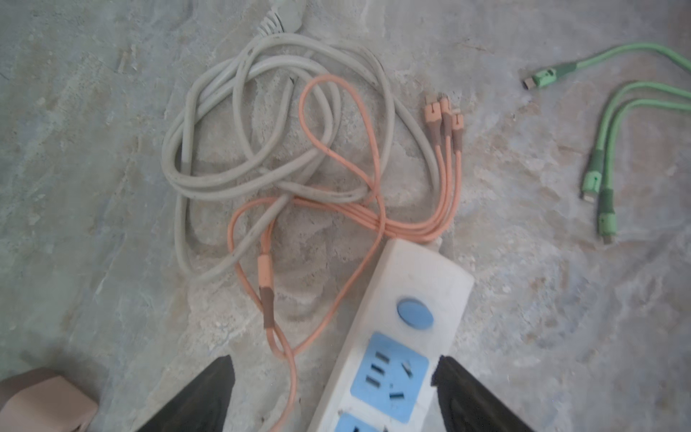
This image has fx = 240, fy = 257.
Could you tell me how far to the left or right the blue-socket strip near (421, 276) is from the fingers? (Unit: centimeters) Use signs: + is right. +5.3
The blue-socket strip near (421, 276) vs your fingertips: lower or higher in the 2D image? Higher.
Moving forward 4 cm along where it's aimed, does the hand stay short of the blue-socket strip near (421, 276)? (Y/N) Y.
